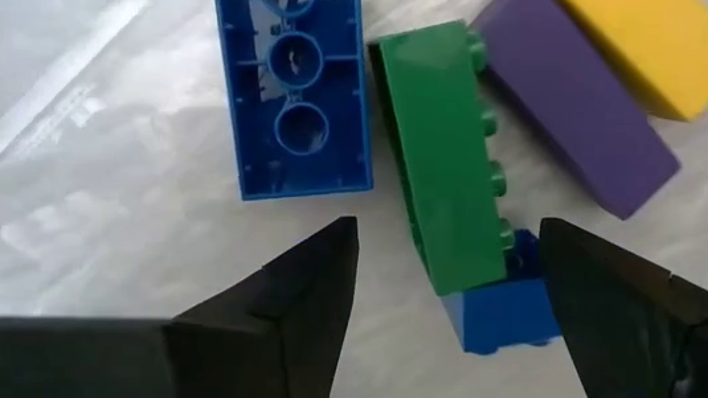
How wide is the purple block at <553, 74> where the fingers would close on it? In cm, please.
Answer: 2.6cm
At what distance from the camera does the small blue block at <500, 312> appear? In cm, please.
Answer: 11.3cm
